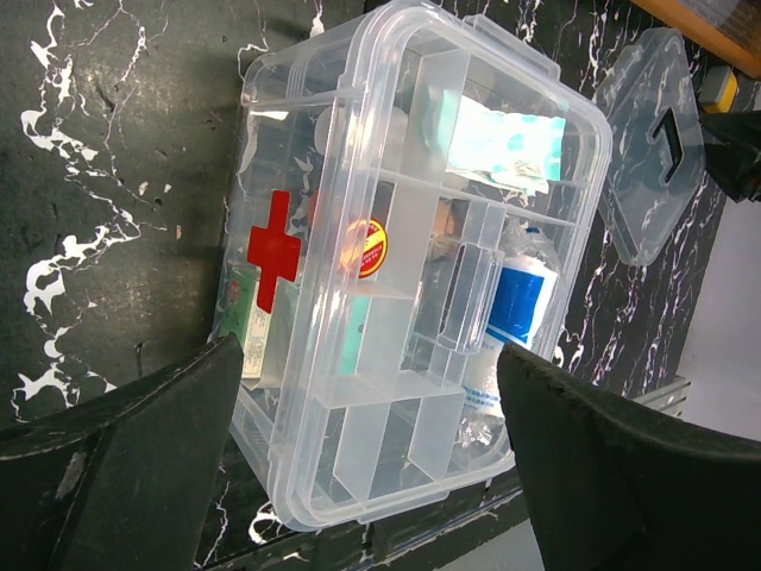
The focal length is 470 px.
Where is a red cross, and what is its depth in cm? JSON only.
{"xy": [274, 250], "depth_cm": 21.6}
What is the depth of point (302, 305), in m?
0.177
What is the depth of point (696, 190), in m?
0.627
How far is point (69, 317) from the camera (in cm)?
23.2
